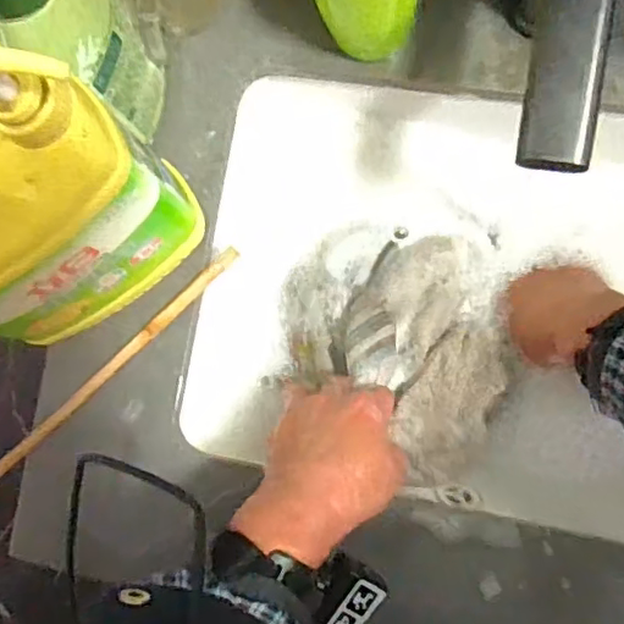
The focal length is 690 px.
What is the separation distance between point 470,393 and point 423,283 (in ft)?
0.29

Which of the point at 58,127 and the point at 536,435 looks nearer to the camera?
the point at 58,127

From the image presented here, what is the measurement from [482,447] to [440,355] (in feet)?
0.24

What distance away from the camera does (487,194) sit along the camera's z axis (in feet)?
1.78

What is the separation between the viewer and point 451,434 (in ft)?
1.62

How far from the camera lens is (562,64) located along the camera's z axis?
0.33 m

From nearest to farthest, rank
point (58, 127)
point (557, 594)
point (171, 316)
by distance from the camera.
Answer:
point (58, 127) → point (557, 594) → point (171, 316)

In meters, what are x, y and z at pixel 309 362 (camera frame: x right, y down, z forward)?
(-0.002, 0.036, 0.493)

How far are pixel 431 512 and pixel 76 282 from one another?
0.855ft

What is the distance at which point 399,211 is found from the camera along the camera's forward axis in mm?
542

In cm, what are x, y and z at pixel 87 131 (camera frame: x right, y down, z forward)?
(-9.8, -7.8, 29.9)

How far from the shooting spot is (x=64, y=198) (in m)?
0.31

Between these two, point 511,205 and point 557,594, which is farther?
point 511,205

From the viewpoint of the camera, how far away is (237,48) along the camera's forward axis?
1.604 ft

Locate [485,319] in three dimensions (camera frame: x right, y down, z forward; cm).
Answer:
(13.4, 0.6, 53.3)

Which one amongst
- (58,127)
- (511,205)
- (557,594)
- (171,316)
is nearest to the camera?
(58,127)

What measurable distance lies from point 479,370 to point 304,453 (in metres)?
0.18

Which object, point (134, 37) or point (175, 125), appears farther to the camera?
point (175, 125)

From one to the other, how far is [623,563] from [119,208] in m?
0.36

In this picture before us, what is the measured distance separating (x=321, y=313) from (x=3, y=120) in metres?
0.28

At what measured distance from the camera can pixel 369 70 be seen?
486 mm

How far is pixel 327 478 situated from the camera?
14.18 inches

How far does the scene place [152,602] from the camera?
29.3 centimetres
